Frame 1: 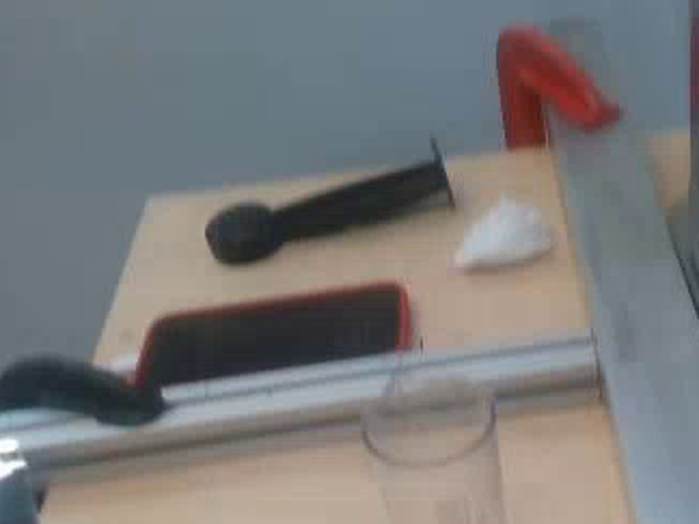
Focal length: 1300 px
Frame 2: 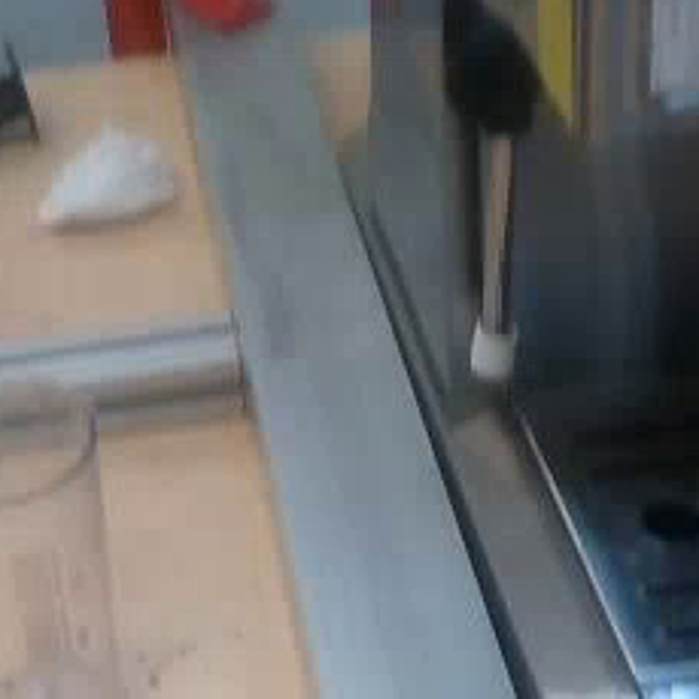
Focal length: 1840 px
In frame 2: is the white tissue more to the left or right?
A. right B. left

B

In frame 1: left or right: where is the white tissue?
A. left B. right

B

